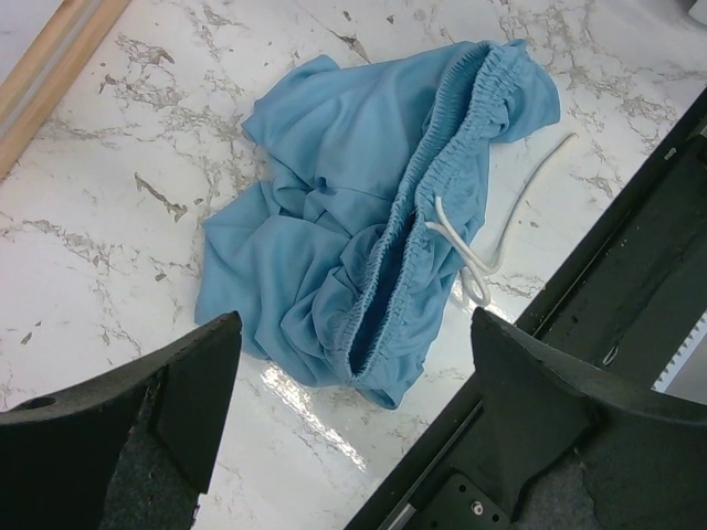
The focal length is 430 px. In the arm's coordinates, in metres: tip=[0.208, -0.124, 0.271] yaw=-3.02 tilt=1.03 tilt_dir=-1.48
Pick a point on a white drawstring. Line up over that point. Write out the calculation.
White drawstring: at (487, 269)
Going straight down, the gripper lands at: (348, 327)
Gap right in the image ≈ 0.124 m
Gap up in the image ≈ 0.051 m
Image right, in the arm's axes = (cos(yaw), sin(yaw)) = (cos(-3.02), sin(-3.02)) = (-0.993, -0.121)
Image up, in the arm's axes = (-sin(yaw), cos(yaw)) = (0.121, -0.993)
Move = gap right × image right + gap up × image up = 0.124 × (-0.993, -0.121) + 0.051 × (0.121, -0.993) = (-0.117, -0.066) m
Goal = tip + move = (0.208, -0.124) + (-0.117, -0.066) = (0.091, -0.190) m
Length of the move = √((-0.117)² + (-0.066)²) = 0.134 m
Lined up to begin with (within 0.02 m)? 0.134 ≥ 0.02, so no
